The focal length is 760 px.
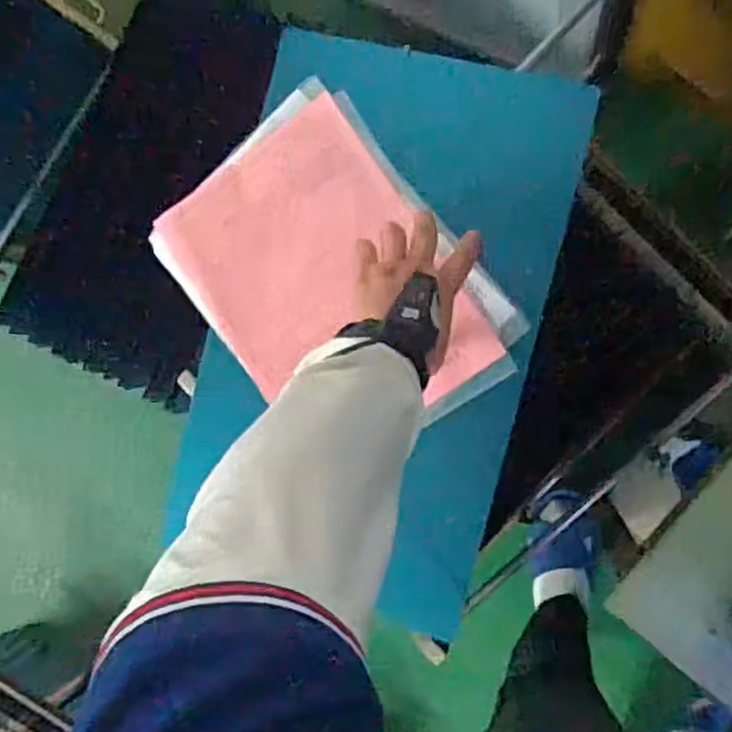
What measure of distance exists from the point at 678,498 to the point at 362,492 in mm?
582

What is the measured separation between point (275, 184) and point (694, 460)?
53.3 centimetres

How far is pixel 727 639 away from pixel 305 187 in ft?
2.080

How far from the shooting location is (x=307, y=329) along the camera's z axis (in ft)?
2.376

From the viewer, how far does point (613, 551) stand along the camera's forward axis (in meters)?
0.861

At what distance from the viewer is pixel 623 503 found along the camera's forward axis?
33.92 inches

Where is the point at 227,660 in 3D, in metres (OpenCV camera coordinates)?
(-0.046, 0.098, 0.254)

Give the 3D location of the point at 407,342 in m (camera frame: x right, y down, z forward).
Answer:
(0.027, -0.015, 0.490)

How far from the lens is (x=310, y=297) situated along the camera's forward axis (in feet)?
2.374

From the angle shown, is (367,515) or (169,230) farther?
(169,230)

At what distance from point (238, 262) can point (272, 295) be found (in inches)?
1.78

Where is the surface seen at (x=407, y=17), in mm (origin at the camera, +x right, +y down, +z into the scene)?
(69, -571, 1264)

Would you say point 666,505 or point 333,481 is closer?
point 333,481

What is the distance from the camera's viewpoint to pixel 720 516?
0.809 meters

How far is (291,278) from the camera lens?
72.5 cm

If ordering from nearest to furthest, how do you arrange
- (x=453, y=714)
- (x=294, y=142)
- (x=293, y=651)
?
(x=293, y=651), (x=294, y=142), (x=453, y=714)

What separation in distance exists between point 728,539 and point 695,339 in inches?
8.55

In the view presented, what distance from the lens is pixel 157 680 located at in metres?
0.239

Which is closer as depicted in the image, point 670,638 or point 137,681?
point 137,681

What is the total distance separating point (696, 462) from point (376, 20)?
35.68 inches

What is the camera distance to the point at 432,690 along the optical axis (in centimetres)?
76.7

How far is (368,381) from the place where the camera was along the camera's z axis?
0.460m

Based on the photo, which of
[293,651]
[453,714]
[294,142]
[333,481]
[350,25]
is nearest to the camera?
[293,651]
